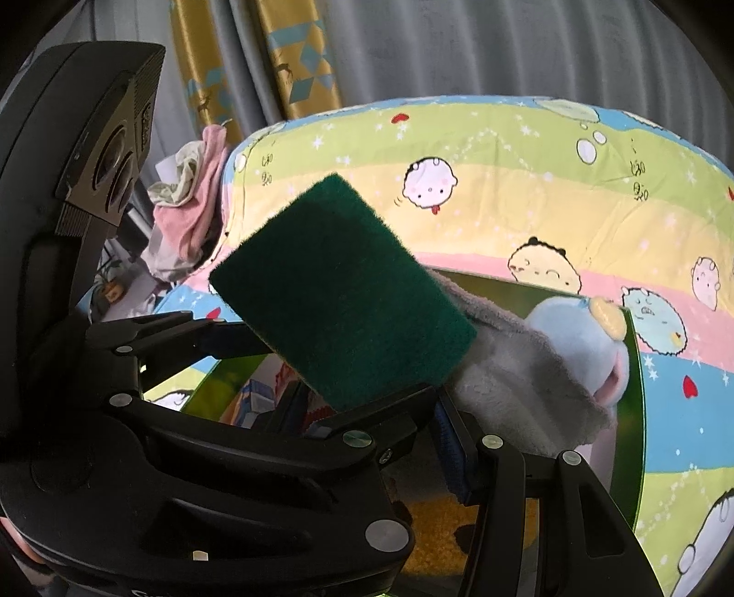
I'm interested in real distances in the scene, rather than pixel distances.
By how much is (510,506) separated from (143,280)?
93.57 inches

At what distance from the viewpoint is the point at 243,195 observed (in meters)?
0.459

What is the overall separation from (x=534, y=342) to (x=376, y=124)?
36.9cm

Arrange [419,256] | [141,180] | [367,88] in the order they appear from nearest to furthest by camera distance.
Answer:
[419,256] < [367,88] < [141,180]

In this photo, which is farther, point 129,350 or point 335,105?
point 335,105

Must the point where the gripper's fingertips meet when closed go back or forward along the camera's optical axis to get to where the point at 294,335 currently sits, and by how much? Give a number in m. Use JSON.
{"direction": "back", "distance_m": 0.034}

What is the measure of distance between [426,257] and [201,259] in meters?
0.463

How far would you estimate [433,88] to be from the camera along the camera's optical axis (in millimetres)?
551

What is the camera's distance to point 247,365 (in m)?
0.207

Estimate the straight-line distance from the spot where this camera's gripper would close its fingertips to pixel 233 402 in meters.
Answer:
0.126

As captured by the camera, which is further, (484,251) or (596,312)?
(484,251)

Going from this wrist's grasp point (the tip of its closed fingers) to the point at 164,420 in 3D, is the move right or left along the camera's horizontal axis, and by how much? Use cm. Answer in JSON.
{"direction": "left", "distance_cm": 4.8}

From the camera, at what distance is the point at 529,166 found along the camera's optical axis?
274 millimetres

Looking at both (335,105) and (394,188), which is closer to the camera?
(394,188)

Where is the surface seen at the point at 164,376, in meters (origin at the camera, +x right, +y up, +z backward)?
(-0.084, -0.026, -0.095)

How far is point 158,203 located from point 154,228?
2.39 inches

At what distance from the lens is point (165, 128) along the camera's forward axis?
0.792m

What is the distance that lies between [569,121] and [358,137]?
0.309 metres

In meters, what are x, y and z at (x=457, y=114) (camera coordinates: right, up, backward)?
(0.126, 0.270, -0.297)

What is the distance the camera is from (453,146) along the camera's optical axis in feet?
0.997

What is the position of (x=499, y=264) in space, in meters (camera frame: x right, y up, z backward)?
(0.161, 0.059, -0.306)

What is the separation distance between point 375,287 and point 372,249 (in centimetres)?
1.4

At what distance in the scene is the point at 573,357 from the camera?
0.356 feet

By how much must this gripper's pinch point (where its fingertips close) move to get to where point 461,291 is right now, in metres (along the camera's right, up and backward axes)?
(0.050, 0.049, -0.013)

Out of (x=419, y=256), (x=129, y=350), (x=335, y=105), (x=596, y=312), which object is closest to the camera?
(x=129, y=350)

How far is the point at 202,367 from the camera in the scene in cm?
29.1

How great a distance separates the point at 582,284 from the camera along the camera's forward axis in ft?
0.821
